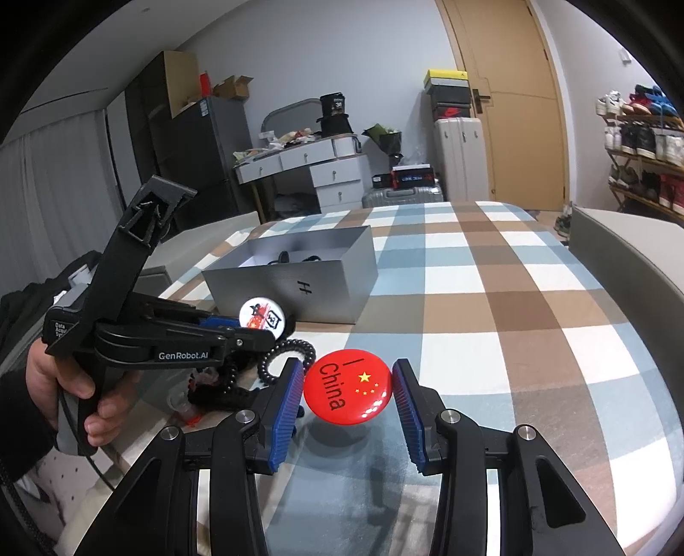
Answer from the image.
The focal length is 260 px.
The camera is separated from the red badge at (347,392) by 0.11 meters.
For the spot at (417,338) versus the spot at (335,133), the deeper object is the spot at (335,133).
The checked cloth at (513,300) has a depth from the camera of 0.22 meters.
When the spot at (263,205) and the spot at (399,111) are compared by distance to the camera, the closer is the spot at (399,111).
